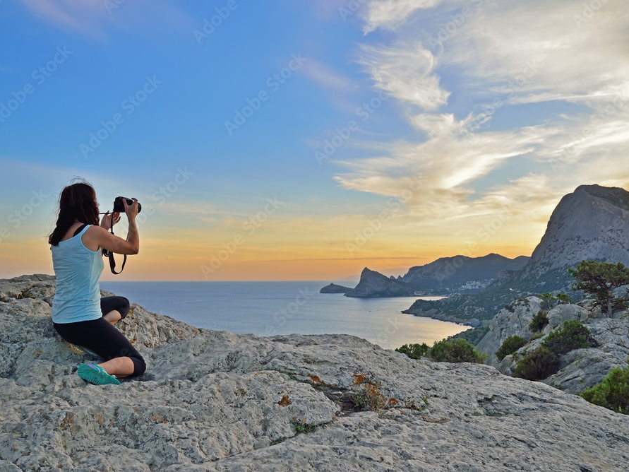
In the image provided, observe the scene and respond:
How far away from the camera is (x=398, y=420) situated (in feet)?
13.7

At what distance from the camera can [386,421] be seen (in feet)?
13.4

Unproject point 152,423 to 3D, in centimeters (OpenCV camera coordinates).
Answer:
(-146, 170, 343)

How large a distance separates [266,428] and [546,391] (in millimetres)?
4510

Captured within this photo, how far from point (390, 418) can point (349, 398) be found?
51 centimetres

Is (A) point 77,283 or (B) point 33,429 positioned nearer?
(B) point 33,429

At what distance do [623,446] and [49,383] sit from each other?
634 cm

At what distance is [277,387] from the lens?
424cm

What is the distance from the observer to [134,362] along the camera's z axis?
15.1 feet

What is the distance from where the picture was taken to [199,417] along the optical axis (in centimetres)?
359

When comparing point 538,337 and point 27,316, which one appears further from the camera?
point 538,337

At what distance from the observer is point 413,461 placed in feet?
10.8

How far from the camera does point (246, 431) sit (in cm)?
356

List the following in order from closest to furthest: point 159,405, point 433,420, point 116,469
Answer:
point 116,469
point 159,405
point 433,420

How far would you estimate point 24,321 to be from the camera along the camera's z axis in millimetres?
5348

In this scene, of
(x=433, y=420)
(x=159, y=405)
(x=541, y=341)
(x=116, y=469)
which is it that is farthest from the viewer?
(x=541, y=341)

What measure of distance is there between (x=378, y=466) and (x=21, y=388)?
150 inches

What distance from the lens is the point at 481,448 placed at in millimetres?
3727

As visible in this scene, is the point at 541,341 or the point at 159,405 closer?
the point at 159,405

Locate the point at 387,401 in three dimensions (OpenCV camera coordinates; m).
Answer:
(0.86, 1.95, 4.53)

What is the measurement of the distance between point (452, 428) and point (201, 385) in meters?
2.71

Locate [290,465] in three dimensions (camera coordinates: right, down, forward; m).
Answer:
(-0.20, 1.84, 3.08)

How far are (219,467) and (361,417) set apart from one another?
1.65 meters
